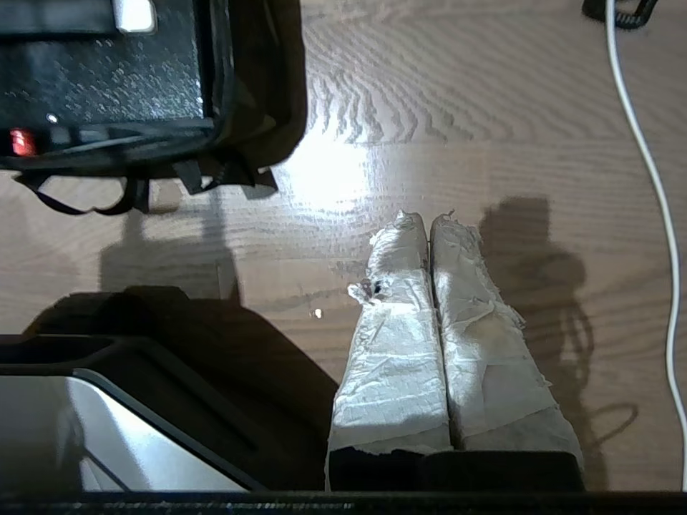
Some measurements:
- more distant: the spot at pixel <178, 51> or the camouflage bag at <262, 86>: camouflage bag at <262, 86>
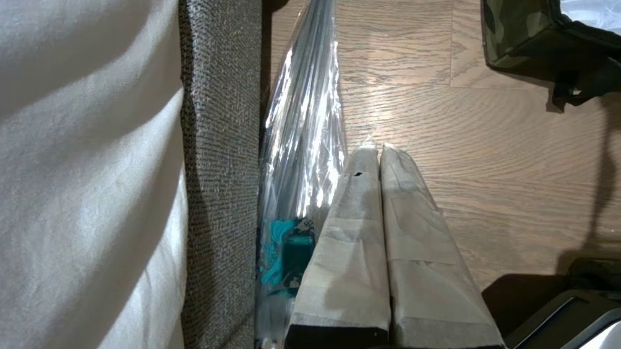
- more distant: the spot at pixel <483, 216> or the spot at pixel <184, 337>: spot at pixel <483, 216>
